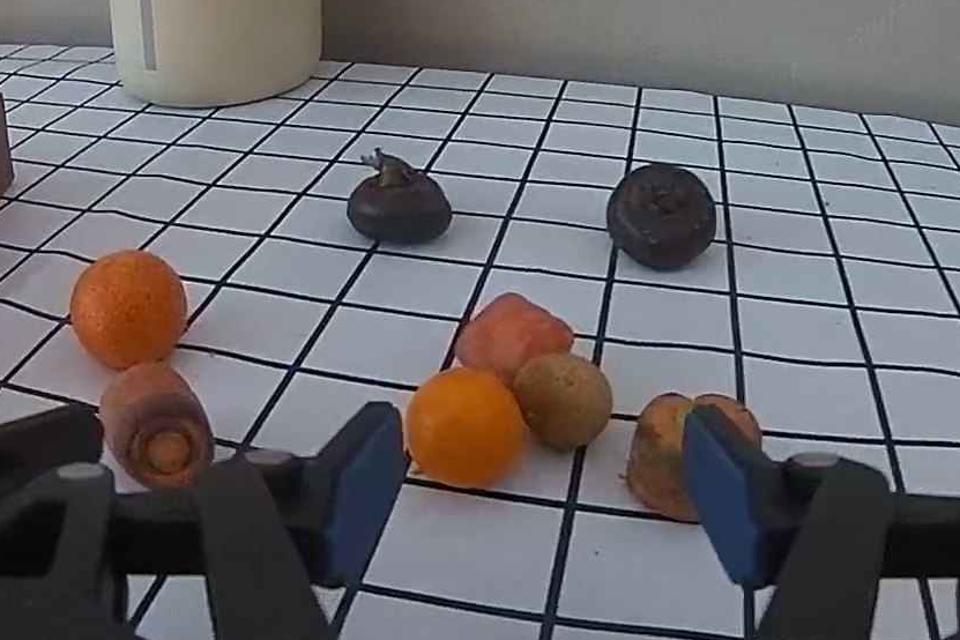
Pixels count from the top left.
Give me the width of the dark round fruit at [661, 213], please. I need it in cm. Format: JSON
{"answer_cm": 4.2}
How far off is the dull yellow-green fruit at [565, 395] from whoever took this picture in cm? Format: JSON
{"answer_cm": 23.1}
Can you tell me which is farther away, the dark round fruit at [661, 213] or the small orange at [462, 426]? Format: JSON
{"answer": "dark round fruit"}
